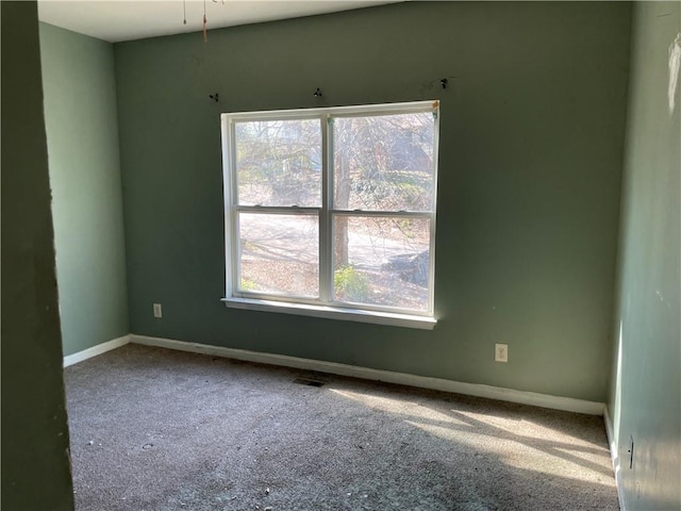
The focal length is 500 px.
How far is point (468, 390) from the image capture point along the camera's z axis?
3.10 meters

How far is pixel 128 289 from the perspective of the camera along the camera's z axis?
13.4 feet

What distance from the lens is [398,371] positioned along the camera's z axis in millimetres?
3266

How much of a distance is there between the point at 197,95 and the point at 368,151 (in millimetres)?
1356

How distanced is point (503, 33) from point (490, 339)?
5.75 feet

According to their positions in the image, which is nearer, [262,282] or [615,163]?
[615,163]

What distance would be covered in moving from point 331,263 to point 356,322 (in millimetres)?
433

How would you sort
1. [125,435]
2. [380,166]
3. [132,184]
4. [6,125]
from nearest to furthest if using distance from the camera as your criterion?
[6,125], [125,435], [380,166], [132,184]

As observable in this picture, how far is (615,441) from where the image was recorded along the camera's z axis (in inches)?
92.5

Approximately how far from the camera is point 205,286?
3781mm

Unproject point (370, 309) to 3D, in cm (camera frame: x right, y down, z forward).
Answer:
(20, 36, 335)

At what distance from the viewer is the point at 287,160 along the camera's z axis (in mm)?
3465

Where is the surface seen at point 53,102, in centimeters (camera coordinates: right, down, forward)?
(-195, -104, 340)

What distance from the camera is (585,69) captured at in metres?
2.64

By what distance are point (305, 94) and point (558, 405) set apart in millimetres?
2461

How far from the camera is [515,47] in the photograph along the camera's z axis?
2.77 meters

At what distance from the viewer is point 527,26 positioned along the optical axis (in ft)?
8.98

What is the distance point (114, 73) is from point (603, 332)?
12.6ft

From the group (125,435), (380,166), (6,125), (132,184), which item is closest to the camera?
(6,125)

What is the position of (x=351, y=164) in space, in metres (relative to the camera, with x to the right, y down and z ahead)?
(0.07, -0.60, 3.28)

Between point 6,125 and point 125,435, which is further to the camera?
point 125,435

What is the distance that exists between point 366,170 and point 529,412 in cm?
175

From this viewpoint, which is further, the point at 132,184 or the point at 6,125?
the point at 132,184
